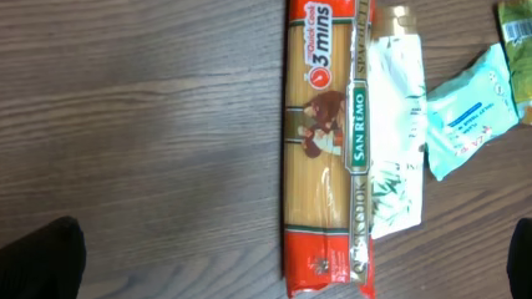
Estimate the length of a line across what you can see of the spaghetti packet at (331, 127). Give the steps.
Actual size ≈ 7.3 cm
Opposite edges: (284, 125), (368, 129)
Size in the image = sqrt((368 - 284)^2 + (129 - 125)^2) = 84 px
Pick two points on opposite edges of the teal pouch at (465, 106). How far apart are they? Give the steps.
Actual size ≈ 6.9 cm
Opposite edges: (447, 82), (489, 139)
Size in the image = sqrt((489 - 447)^2 + (139 - 82)^2) = 71 px
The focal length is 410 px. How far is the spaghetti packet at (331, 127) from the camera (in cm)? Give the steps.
Depth = focal length * actual size / size in the image = 410 * 7.3 / 84 = 35.6 cm
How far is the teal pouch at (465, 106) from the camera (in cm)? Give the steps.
Depth = focal length * actual size / size in the image = 410 * 6.9 / 71 = 39.8 cm
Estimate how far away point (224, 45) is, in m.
0.369
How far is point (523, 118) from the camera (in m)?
0.416
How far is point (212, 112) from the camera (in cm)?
36.4
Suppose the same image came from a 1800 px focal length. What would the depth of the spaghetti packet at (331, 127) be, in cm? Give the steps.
Depth = focal length * actual size / size in the image = 1800 * 7.3 / 84 = 156.4 cm
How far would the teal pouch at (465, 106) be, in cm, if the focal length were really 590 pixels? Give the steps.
Depth = focal length * actual size / size in the image = 590 * 6.9 / 71 = 57.3 cm
